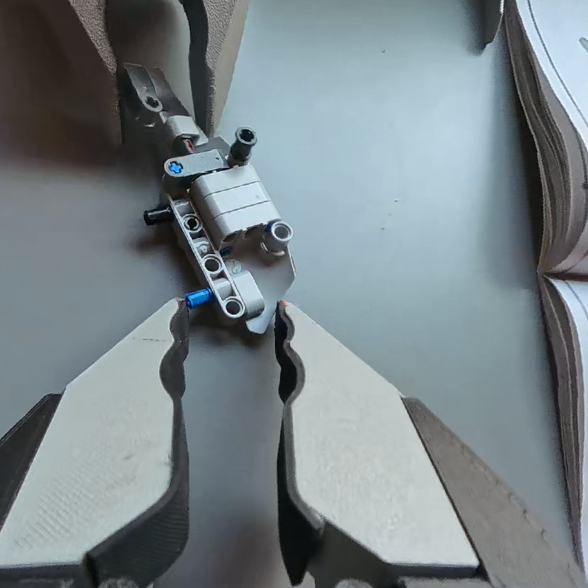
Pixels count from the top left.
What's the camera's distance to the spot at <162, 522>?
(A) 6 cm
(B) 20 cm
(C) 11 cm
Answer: (A)
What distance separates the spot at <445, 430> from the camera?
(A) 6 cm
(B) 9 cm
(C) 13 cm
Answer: (B)
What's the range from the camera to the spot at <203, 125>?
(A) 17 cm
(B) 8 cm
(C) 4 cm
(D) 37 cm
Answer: (A)
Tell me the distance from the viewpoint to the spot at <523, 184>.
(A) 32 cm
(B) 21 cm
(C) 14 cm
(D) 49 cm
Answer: (B)
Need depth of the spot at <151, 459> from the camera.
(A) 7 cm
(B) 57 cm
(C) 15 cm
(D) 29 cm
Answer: (A)
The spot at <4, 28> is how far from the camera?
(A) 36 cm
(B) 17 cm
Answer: (B)
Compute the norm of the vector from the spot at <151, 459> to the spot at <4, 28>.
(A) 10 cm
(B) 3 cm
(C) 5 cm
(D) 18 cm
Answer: (D)
